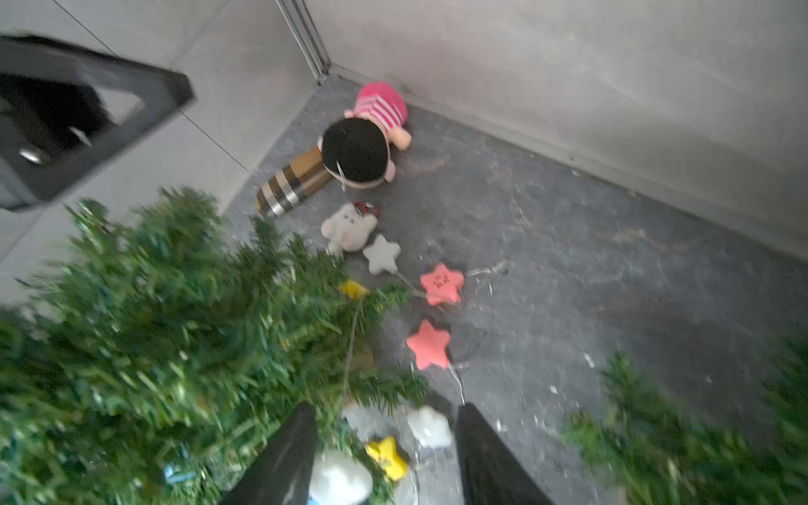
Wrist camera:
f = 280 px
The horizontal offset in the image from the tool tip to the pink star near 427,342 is five centimetres right.
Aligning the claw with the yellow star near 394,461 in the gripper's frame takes zero centimetres right and twenty-seven centimetres down.
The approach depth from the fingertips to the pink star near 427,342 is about twenty-two centimetres.
